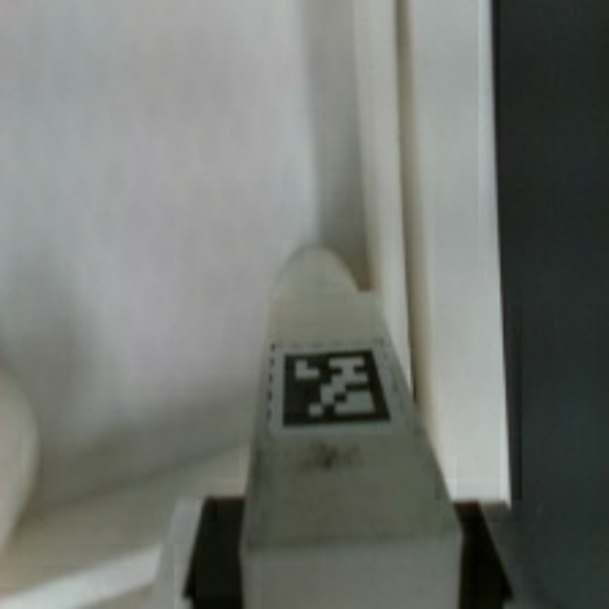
Give me the depth of the surface at (210, 379). Give it in mm. Answer in JSON. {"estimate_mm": 147}
Am I right that the surface at (379, 167) is closer to the camera than the surface at (327, 123), or not? Answer in JSON. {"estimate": true}
How far back from the lens is the surface at (80, 395), in mm? Answer in JSON. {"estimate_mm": 146}
Need depth of the surface at (452, 360) from the camera. Give it in mm. Answer in JSON. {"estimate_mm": 124}
How far from the camera would you say the surface at (479, 319) is, in mm? Answer in JSON. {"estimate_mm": 122}
depth of the surface at (545, 335)
Give it in mm. Answer in JSON. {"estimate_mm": 157}
